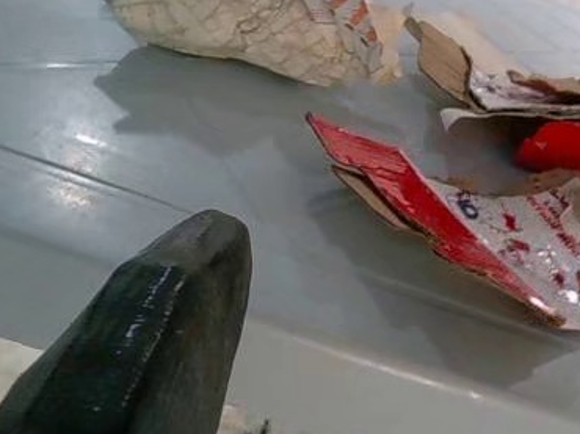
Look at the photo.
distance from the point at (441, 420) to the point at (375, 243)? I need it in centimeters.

6.2 centimeters

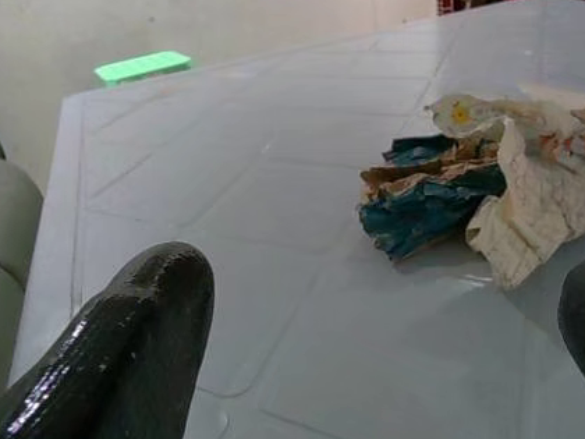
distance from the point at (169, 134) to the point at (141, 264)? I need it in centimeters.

48.4 centimeters

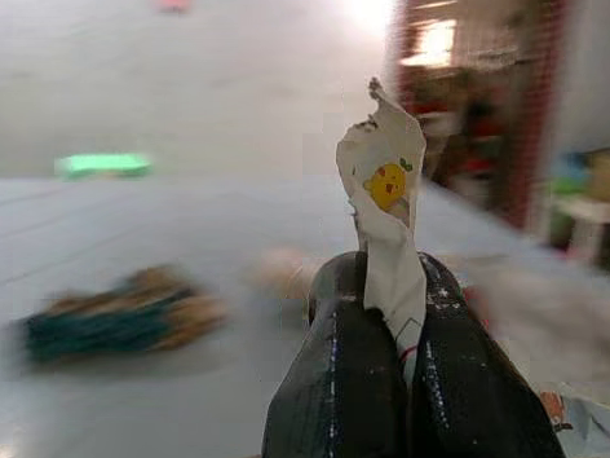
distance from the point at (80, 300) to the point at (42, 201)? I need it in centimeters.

57.2 centimeters

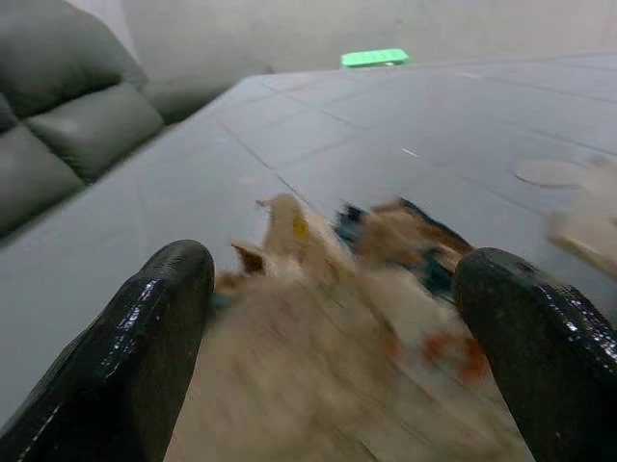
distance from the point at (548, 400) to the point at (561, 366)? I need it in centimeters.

0.8 centimeters

